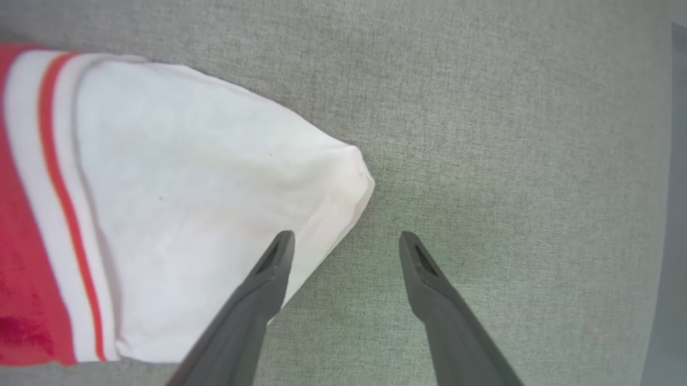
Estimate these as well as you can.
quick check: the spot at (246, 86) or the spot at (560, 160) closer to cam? That's the spot at (246, 86).
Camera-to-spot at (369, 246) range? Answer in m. 0.131 m or so.
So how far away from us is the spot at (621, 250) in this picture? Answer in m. That's 0.166 m.
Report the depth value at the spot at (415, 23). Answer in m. It's about 0.143 m away.
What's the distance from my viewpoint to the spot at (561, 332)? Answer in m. Approximately 0.154 m.
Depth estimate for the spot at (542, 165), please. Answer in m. Roughly 0.155 m.
